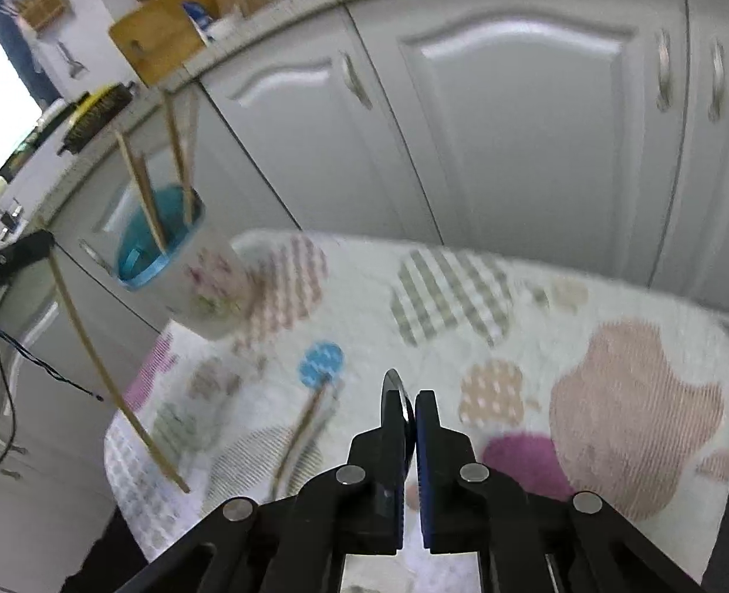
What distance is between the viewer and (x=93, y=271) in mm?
592

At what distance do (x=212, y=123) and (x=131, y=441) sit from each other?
27.68 inches

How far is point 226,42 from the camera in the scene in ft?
1.68

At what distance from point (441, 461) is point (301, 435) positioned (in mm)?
198

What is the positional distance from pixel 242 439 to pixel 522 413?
0.728ft

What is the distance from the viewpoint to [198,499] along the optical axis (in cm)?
25.8

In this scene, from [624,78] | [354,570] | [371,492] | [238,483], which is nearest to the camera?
[371,492]

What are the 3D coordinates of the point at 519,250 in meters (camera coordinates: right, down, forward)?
(0.302, -0.093, 0.661)

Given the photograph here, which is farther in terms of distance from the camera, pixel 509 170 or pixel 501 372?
pixel 509 170

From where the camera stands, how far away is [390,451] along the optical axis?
86 millimetres

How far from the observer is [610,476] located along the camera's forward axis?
15.3cm

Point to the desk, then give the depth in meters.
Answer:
(603, 305), 0.215 meters

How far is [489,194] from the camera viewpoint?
585mm

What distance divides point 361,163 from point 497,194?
0.27m

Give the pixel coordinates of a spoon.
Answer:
(392,380)

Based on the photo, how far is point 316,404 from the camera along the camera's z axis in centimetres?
27.0

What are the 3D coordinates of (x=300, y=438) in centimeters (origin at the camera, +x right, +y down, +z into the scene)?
(-5.0, 10.6, 25.6)

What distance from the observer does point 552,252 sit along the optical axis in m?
0.61

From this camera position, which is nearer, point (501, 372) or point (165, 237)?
point (501, 372)
